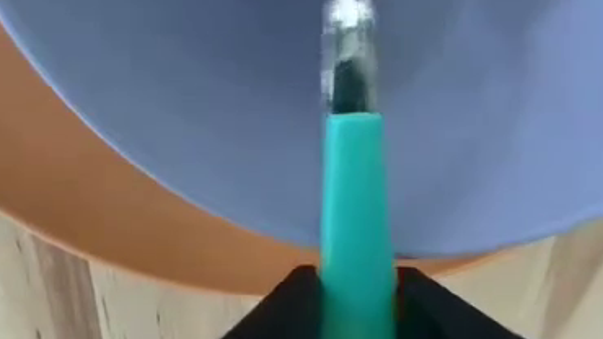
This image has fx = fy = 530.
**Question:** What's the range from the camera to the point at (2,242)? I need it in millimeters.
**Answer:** 192 mm.

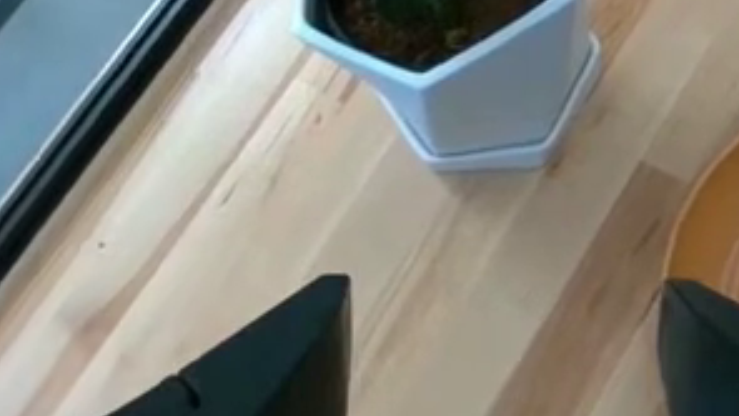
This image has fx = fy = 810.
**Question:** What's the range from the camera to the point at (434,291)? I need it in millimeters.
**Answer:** 452 mm.

